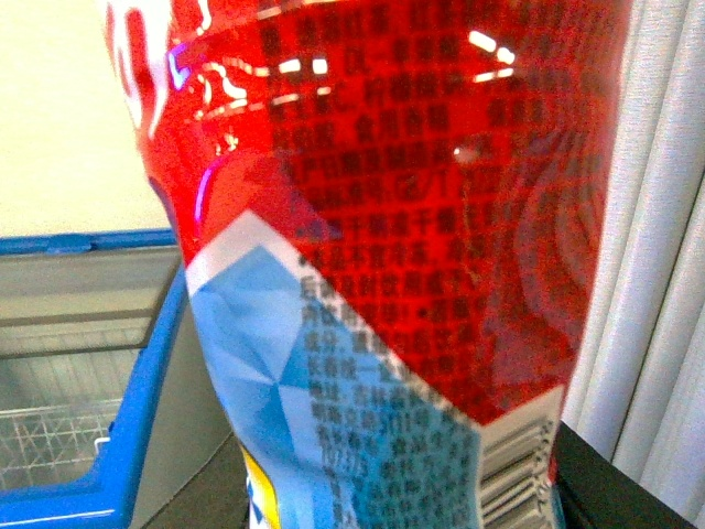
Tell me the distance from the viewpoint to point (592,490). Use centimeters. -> about 6 centimeters
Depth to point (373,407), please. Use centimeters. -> about 6 centimeters
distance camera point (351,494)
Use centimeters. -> about 6 centimeters
